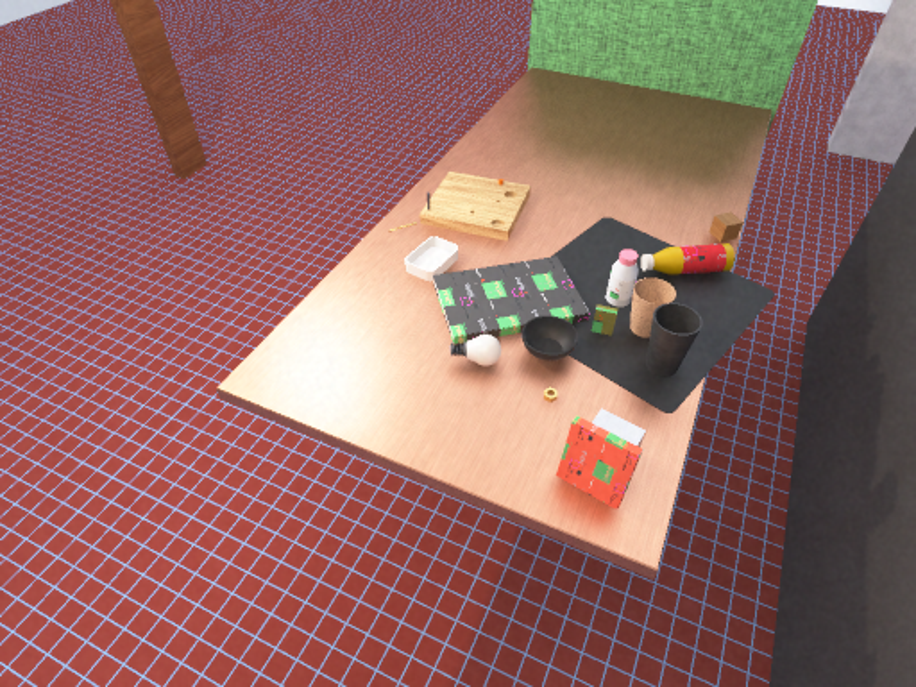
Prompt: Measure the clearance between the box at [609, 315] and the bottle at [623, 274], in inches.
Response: about 2.6 in

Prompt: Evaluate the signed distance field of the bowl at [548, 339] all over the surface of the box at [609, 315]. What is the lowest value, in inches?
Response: about 1.7 in

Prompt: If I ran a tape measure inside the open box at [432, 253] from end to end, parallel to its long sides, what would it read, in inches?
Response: about 3.7 in

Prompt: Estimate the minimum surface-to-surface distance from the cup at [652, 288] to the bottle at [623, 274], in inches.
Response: about 1.1 in

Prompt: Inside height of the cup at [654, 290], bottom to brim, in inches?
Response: about 3.1 in

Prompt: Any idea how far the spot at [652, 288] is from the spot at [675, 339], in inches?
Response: about 6.0 in

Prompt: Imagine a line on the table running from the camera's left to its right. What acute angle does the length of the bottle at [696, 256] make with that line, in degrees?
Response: about 6 deg

